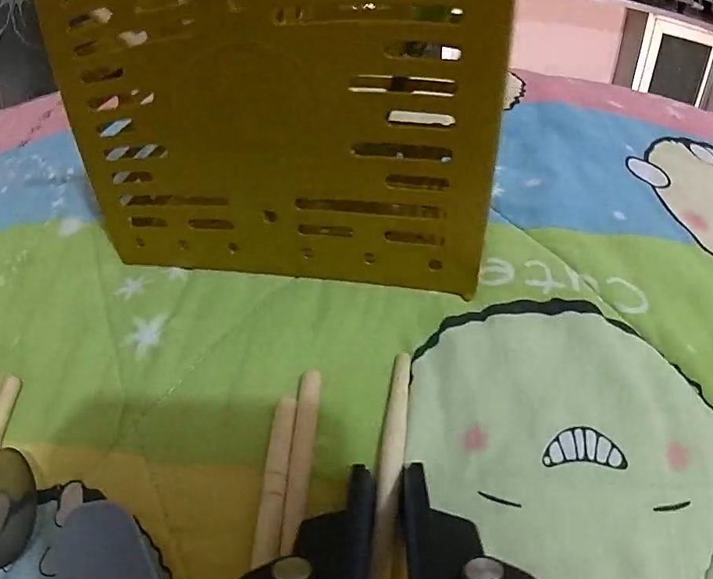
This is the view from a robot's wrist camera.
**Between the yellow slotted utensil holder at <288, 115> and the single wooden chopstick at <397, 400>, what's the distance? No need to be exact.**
9 cm

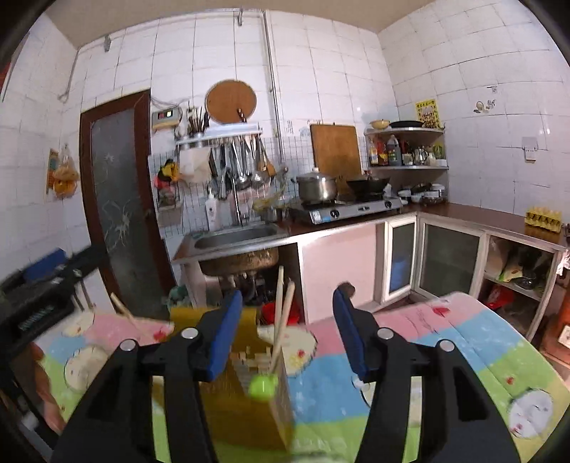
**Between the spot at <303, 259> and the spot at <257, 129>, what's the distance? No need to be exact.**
95 cm

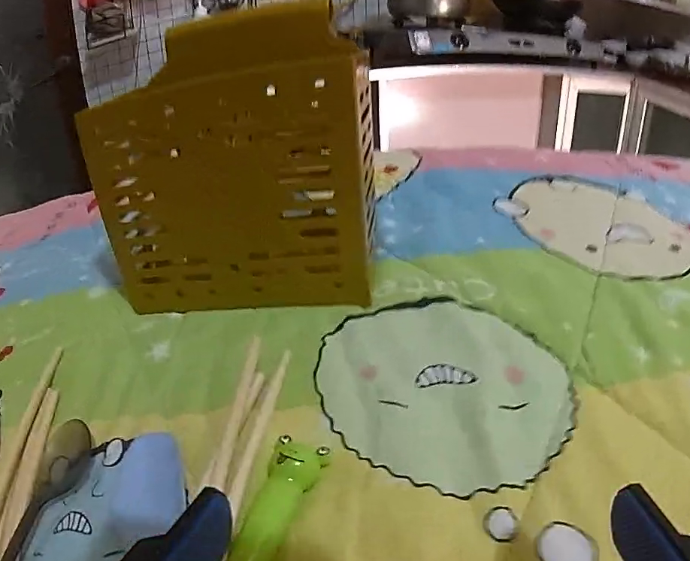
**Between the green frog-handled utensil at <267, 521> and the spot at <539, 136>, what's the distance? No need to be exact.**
147 cm

